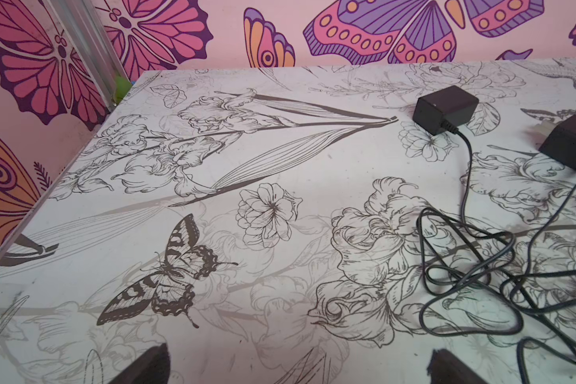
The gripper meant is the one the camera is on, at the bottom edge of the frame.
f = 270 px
(1) Teleop check — nudging the hand 0.1 m forward, would it still be short of the dark plug at (x=448, y=104)?
Solution: Yep
(2) Tell me how to nudge the arm so it's aiming right at the dark plug at (x=448, y=104). Measure in m. Number only. Positive means left and down.
Solution: [-0.153, -0.059]
